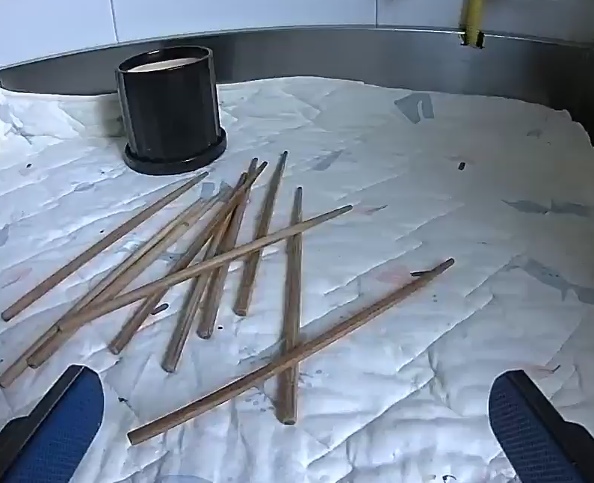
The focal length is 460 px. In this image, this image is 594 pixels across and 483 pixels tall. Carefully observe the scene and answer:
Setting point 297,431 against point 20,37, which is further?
point 20,37

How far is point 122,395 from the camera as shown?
24.0 cm

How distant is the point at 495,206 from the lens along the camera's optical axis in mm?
381

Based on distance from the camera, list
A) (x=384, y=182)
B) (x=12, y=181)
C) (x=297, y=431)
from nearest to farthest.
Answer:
(x=297, y=431), (x=384, y=182), (x=12, y=181)

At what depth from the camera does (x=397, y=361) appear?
25.5 centimetres

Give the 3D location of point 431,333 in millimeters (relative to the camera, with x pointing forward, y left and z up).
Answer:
(270, -83, -57)

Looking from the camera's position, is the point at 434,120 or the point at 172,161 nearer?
the point at 172,161

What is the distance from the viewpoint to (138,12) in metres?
0.505

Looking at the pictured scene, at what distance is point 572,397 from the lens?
221 millimetres

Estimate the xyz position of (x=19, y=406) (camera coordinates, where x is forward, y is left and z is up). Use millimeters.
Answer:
(229, 168, -101)

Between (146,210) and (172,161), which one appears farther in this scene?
(172,161)

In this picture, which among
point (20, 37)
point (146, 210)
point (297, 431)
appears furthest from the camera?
point (20, 37)

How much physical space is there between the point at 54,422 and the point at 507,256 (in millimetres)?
326

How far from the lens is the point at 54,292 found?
31.3 cm

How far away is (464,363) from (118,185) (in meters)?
0.366

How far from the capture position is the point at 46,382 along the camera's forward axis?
244mm

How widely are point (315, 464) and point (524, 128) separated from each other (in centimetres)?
45.7

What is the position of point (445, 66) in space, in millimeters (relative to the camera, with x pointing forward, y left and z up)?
(523, -187, 218)

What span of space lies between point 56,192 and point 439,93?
1.501ft

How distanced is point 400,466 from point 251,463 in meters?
0.073

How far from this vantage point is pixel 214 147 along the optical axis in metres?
0.474

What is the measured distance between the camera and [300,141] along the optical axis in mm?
501

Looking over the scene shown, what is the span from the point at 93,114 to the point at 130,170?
14.1 cm
